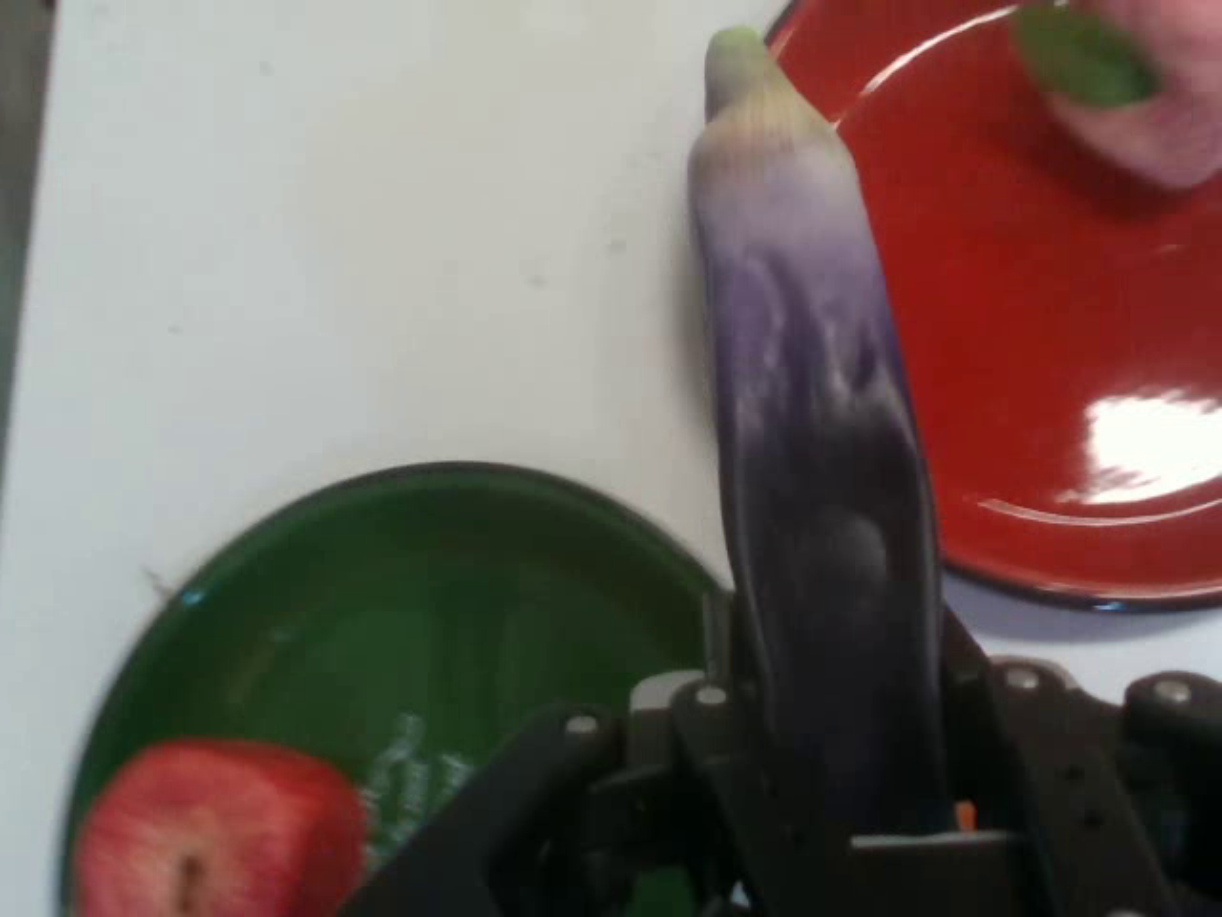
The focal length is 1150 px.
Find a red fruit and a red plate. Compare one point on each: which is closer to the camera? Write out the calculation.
Red fruit: pixel (210, 826), depth ≈ 30.6 cm
Red plate: pixel (1058, 285), depth ≈ 37.4 cm
Compare the depths: 30.6 < 37.4
Answer: red fruit
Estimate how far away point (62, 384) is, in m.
0.415
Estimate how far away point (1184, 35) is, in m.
0.318
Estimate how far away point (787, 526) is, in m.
0.147
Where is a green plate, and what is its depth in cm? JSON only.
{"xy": [392, 621], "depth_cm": 37.2}
